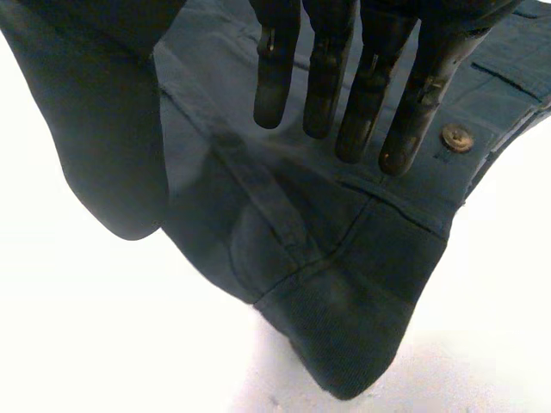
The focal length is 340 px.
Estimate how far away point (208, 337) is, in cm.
13.2
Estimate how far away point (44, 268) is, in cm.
14.7
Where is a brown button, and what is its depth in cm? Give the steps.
Pixel: (458, 138)
Edges: (443, 127), (469, 148)
Size in the image = sqrt((469 - 443)**2 + (148 - 127)**2) = 33 px
Physical size ~ 1.9 cm
Distance = focal length * physical size / size in the image = 340 * 1.9 / 33 = 19.6 cm
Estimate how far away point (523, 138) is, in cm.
21.4
